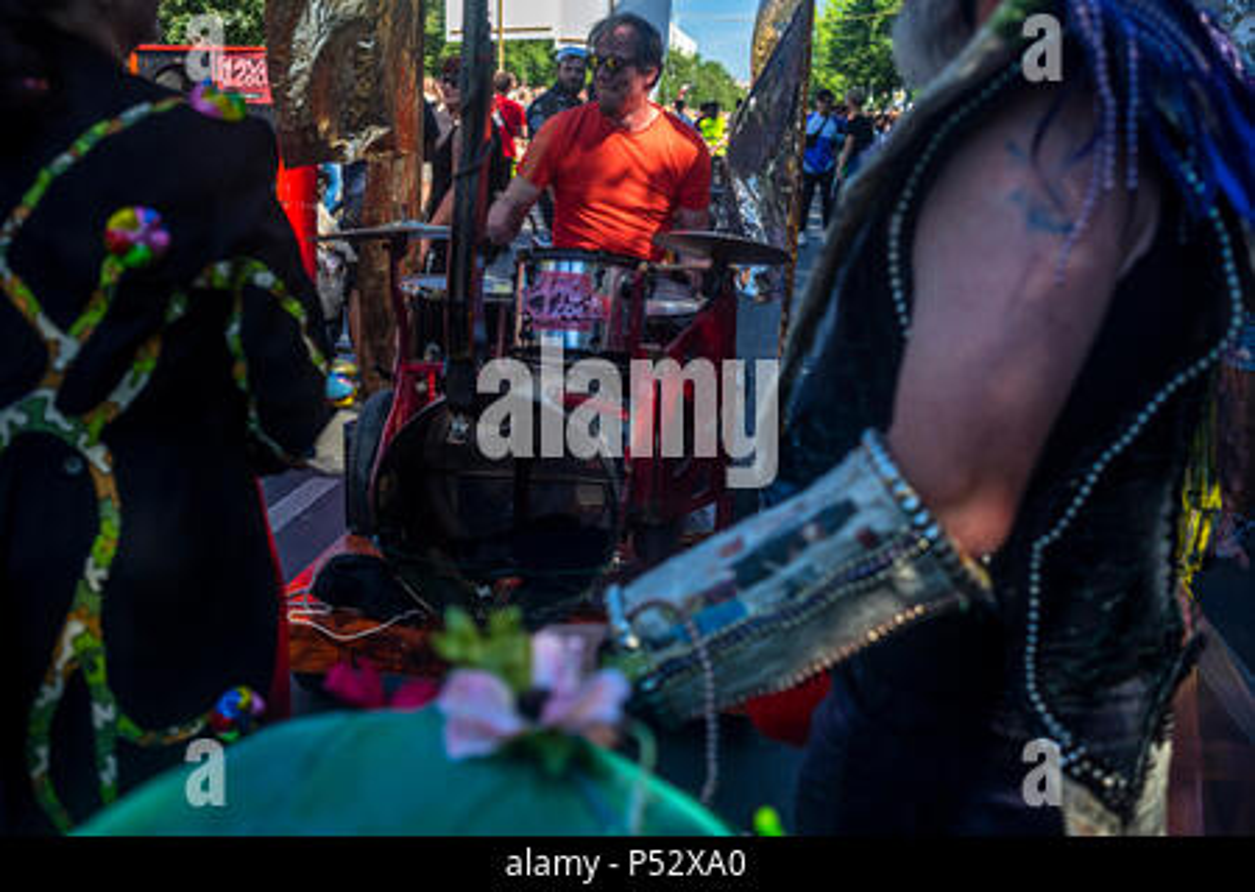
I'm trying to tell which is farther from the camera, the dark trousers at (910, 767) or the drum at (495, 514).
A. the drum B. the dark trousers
A. the drum
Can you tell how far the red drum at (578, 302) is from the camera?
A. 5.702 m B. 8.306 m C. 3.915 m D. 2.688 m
C. 3.915 m
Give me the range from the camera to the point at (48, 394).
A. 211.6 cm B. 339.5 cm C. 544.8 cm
A. 211.6 cm
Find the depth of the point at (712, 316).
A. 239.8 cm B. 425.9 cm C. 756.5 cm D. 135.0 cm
B. 425.9 cm
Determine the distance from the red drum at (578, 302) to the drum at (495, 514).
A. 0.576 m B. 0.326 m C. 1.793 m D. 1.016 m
A. 0.576 m
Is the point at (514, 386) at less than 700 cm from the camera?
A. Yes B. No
A. Yes
